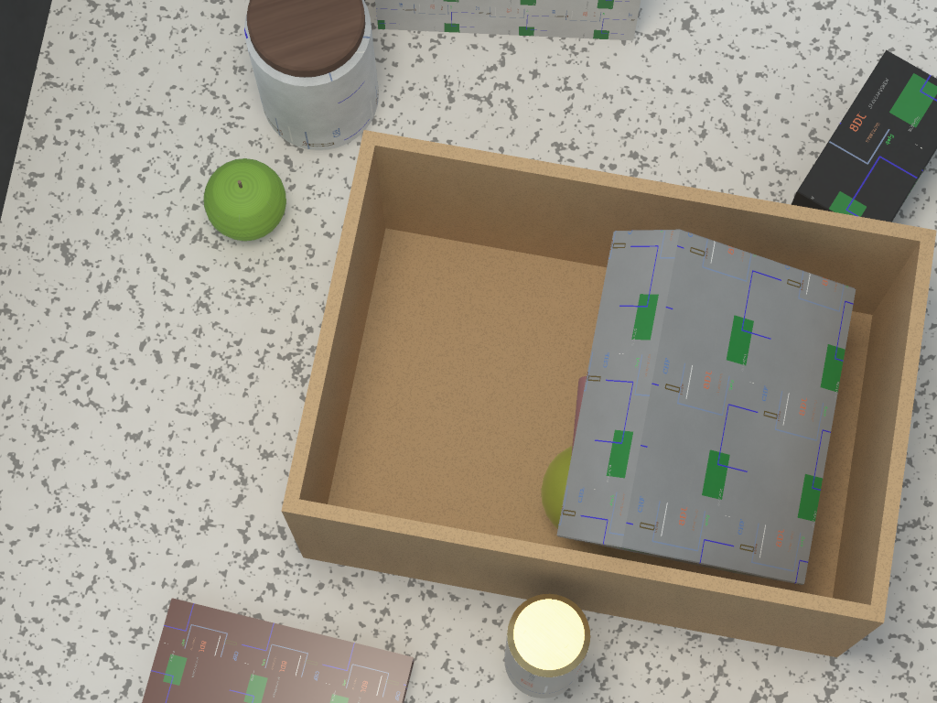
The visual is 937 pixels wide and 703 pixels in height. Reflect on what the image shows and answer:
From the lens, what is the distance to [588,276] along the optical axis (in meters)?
1.502

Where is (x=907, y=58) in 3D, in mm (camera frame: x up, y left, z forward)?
(222, -331, 1551)

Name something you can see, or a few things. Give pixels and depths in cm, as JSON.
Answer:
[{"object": "box", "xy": [706, 406], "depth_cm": 128.6}, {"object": "can", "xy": [546, 645], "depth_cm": 129.9}]

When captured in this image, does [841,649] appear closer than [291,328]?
Yes

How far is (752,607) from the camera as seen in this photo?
1.300m

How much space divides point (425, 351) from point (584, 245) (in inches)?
5.43

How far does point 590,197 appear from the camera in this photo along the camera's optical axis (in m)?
1.369

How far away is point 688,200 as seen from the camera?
1341 mm

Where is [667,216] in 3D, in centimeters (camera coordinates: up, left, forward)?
(9.1, -13.3, 137.7)

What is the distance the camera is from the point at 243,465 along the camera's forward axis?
146.8cm

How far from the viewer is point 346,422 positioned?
147.3cm

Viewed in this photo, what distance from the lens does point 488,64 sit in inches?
61.04

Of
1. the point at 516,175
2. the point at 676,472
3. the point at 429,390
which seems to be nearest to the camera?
the point at 676,472

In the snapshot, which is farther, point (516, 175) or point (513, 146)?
point (513, 146)

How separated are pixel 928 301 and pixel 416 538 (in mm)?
451

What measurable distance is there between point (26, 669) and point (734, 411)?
1.727 feet

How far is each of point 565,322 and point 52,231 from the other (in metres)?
0.385

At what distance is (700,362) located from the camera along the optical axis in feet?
4.205
